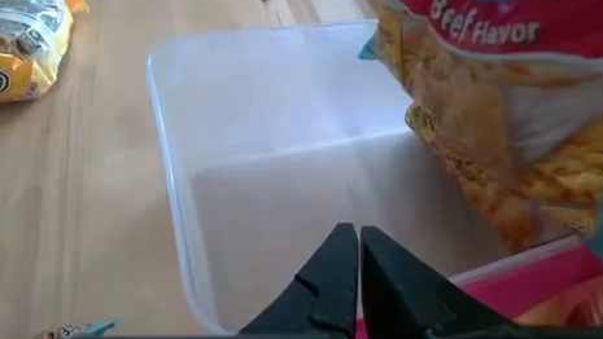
the surface at (239, 230) camera depth = 7 inches
the surface at (567, 281) depth from viewpoint = 5 inches
nearer item, the surface at (56, 5) vs the surface at (9, 122) = the surface at (9, 122)
depth at the surface at (577, 5) = 4 inches
spatial distance the surface at (9, 122) to the surface at (239, 230) = 5 inches
distance from the surface at (567, 281) to the surface at (577, 5) = 3 inches
the surface at (131, 140) → the surface at (602, 177) length = 8 inches
